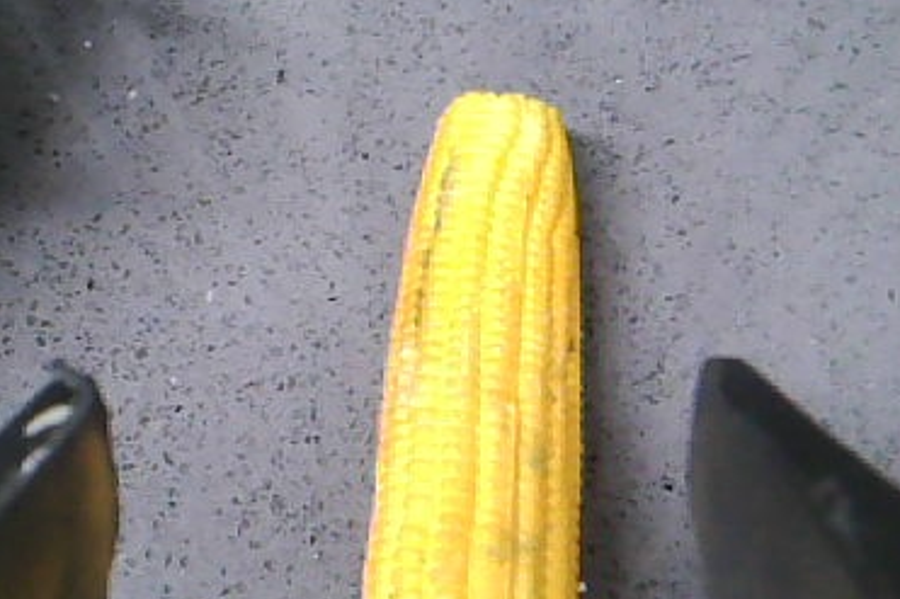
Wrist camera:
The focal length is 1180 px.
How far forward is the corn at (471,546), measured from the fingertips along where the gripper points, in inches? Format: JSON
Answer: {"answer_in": 4.7}
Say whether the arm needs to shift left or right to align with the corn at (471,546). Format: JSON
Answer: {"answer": "right"}
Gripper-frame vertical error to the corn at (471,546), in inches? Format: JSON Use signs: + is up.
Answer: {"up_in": -4.4}
